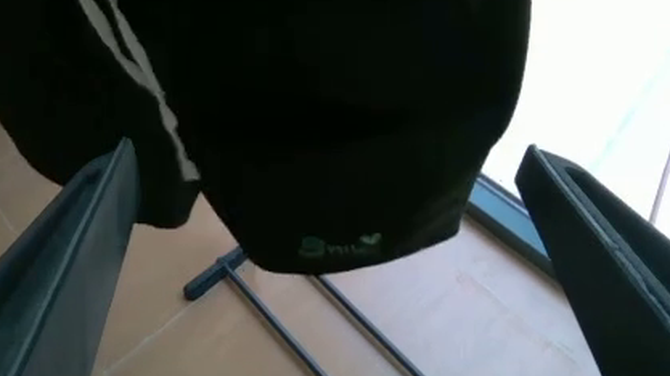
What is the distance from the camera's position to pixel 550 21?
46.77 inches

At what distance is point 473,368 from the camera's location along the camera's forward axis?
1.17m

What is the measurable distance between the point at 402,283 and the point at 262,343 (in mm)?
364

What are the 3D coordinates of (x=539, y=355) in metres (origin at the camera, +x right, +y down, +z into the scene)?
(0.450, 0.373, 1.189)

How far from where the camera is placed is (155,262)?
4.338 feet

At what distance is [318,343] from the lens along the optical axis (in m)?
1.20

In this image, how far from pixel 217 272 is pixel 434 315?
537 millimetres

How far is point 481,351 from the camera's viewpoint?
119.4 centimetres

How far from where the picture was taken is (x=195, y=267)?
1315 millimetres

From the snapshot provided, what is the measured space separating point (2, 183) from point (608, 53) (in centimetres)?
162.9

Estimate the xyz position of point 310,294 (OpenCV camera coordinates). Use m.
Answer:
(-0.060, 0.261, 1.269)

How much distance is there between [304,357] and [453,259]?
440 millimetres

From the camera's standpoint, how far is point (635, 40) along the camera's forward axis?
1.09 metres

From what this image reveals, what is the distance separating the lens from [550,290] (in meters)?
1.27

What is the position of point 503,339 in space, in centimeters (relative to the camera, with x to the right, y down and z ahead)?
(37.9, 34.4, 120.8)

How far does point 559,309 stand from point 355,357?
48.7 cm

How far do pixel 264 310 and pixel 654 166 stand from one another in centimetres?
94.5

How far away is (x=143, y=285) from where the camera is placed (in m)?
1.29
